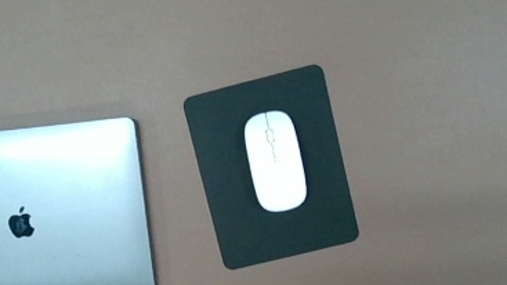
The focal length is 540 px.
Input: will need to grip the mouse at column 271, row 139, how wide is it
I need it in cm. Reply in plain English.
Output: Approximately 5.8 cm.
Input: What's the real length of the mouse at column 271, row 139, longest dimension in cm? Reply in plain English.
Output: I'd put the mouse at column 271, row 139 at 11.1 cm.
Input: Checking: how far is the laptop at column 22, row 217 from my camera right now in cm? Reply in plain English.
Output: Approximately 63.2 cm.
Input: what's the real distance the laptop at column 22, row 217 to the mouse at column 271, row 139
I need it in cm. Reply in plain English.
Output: Around 30.7 cm, point to point.
